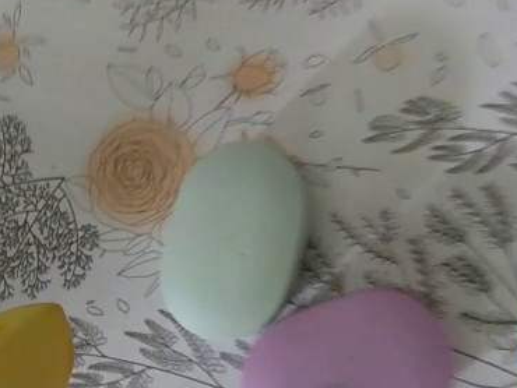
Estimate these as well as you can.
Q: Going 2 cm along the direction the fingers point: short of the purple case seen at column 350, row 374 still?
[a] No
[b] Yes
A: b
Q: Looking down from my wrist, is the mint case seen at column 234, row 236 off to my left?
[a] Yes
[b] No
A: a
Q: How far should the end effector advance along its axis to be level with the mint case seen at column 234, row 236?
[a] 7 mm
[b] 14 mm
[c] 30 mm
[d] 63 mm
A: d
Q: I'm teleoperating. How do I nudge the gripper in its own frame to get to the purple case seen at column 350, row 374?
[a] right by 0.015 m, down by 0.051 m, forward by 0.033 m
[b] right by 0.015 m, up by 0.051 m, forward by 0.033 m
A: a
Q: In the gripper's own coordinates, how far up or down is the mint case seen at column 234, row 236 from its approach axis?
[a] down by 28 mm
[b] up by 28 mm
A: a
